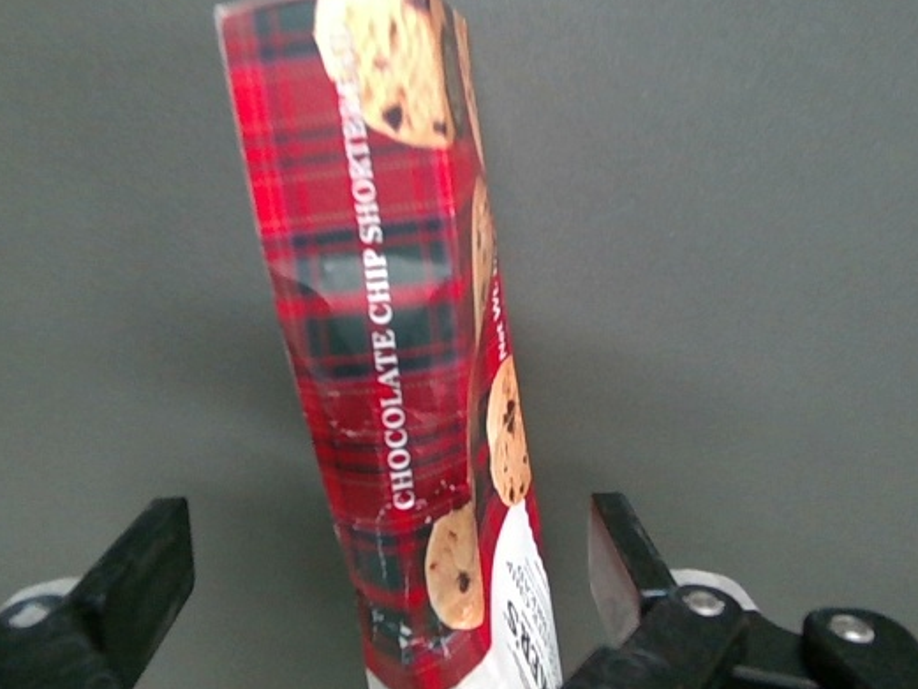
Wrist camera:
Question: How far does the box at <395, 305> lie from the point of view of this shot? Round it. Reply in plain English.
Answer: Approximately 12 centimeters.

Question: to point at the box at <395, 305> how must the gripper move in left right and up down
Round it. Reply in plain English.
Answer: Translate 1 centimeter to the right and 5 centimeters up.

